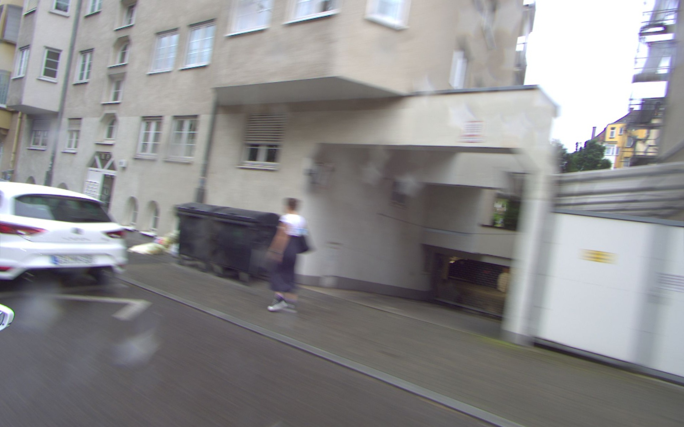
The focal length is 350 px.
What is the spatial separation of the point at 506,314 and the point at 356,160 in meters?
11.4

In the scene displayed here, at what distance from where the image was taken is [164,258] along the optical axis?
8822 mm

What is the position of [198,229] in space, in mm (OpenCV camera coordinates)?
(-3195, 131, 7752)

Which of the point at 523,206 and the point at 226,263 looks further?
the point at 226,263

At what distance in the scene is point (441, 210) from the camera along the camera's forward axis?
576 inches

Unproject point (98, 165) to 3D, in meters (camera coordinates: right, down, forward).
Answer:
(-9.31, -2.08, 13.33)

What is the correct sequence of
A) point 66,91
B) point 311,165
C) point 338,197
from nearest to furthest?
1. point 311,165
2. point 338,197
3. point 66,91

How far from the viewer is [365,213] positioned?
10.4 meters

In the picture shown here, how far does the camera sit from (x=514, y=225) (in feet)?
52.0

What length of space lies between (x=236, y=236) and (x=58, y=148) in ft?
41.3

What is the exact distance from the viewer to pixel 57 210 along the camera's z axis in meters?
4.86

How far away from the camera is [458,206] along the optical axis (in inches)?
563

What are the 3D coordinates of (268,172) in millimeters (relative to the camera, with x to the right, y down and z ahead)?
(-1781, -1157, 8317)

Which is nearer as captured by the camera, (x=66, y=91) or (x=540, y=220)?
(x=540, y=220)

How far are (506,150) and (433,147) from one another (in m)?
1.22

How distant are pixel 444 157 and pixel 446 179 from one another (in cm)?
62

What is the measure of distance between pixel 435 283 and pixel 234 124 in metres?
12.1

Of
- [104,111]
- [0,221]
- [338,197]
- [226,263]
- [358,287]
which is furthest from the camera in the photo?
[104,111]

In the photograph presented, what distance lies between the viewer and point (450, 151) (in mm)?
6391

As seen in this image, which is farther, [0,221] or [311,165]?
[311,165]

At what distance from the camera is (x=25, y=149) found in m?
16.4

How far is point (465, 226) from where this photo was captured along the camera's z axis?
14.1 metres

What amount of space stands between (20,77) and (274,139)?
13.8 meters
